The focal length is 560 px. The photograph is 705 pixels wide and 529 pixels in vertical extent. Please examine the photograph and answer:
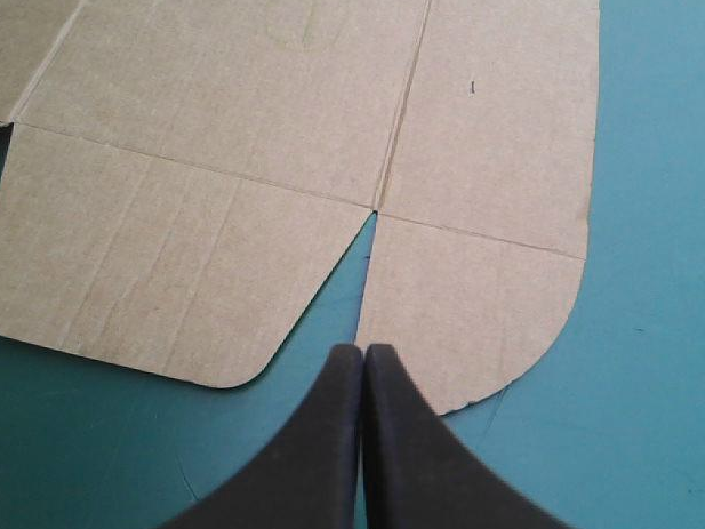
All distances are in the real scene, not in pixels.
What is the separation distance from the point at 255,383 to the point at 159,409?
38 millimetres

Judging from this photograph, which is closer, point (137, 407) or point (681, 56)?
point (137, 407)

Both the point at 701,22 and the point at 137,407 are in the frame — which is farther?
the point at 701,22

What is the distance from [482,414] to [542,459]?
2.8cm

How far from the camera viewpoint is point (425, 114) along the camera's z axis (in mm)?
292

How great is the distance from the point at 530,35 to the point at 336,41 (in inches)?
4.41

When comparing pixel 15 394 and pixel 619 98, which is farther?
pixel 619 98

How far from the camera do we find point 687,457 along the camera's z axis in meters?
0.232

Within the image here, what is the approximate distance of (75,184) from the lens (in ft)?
0.860

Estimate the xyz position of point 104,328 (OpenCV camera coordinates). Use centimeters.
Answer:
(-10.2, 2.6, 23.7)

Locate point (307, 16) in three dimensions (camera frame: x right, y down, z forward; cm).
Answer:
(-2.5, -14.0, 31.4)

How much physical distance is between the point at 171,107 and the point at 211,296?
10.4 centimetres

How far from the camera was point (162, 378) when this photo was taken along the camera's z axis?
23.1 cm

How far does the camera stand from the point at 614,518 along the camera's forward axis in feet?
0.728

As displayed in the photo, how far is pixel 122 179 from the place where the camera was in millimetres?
265

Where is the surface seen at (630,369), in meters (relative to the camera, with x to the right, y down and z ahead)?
(0.119, 0.045, 0.245)

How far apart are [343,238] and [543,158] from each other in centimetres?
11.3

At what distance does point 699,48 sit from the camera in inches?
12.74

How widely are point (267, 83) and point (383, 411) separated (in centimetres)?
23.9

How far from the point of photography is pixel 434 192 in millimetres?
273

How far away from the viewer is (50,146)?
26.9 cm
